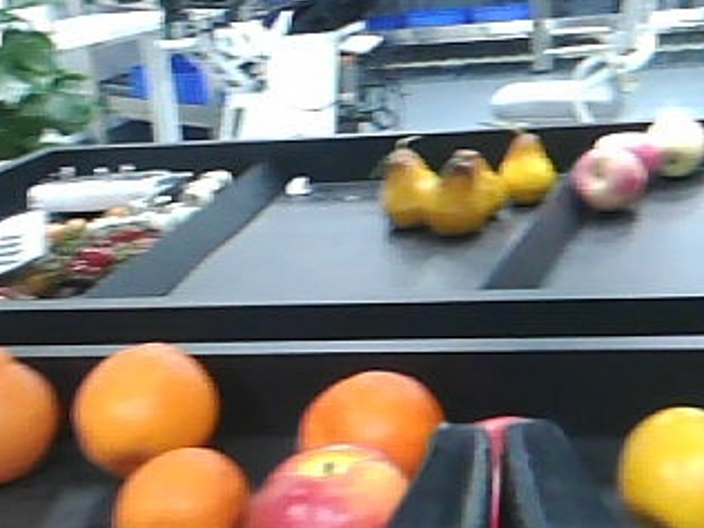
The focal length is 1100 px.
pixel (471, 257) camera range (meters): 1.23
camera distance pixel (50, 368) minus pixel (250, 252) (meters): -0.47
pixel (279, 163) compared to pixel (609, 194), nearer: pixel (609, 194)
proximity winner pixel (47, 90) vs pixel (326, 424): pixel (326, 424)
